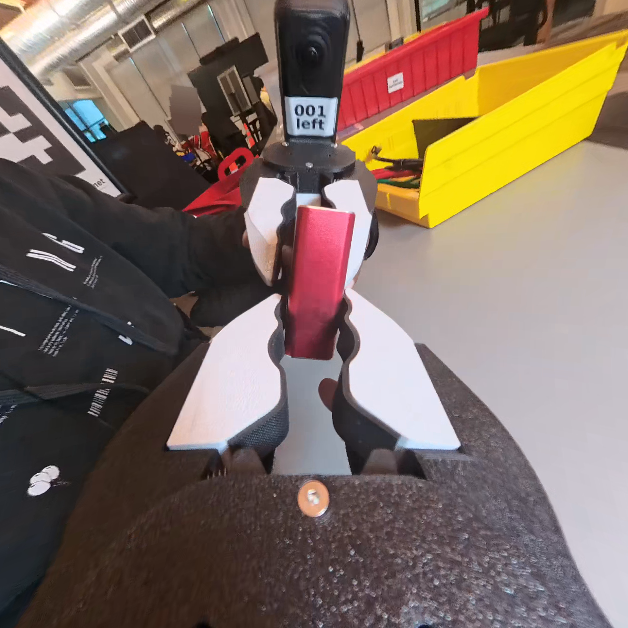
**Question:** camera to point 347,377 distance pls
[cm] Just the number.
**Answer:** 8.0

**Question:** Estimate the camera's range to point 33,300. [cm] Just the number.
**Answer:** 22.5

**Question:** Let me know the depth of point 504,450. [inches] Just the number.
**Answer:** 2.4

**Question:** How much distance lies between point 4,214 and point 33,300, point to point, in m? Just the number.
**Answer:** 0.093

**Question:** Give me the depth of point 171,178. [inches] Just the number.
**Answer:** 39.7

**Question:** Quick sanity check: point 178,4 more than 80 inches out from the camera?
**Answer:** Yes.

